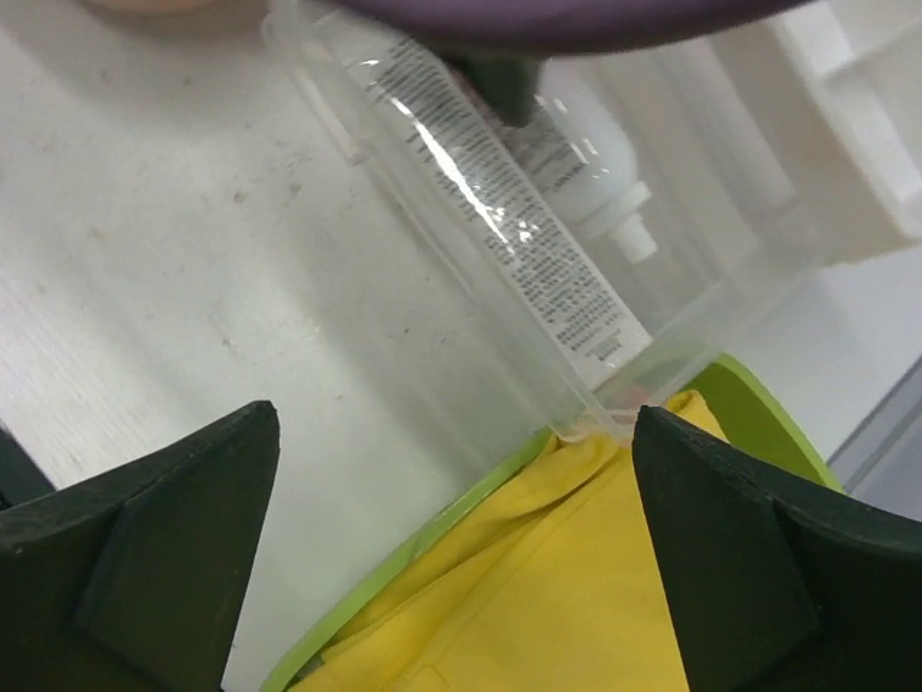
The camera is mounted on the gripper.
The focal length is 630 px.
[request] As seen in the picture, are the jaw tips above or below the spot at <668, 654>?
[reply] above
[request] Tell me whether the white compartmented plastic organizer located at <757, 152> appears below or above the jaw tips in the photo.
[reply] above
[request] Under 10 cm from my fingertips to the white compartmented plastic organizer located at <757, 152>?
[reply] no
